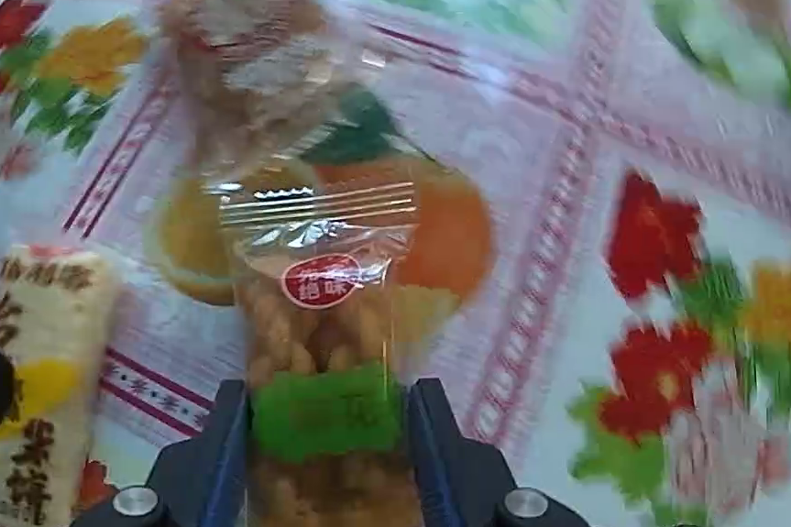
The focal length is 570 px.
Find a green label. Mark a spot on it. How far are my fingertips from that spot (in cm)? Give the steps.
Where the fingertips would meet: at (331, 411), depth ≈ 12.9 cm
Green label: at (335, 411), depth ≈ 12.0 cm
Forward = object depth − fingertip depth = 12.0 − 12.9 = -0.9 cm
Right of the fingertips ≈ 0.1 cm
Down from the fingertips ≈ -0.3 cm
Straight-line distance = √(forward² + right² + down²) = √((-0.9)² + 0.1² + (-0.3)²) = 1.0 cm
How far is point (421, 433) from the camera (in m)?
0.106
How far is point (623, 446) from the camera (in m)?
0.128
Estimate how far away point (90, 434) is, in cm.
13.8
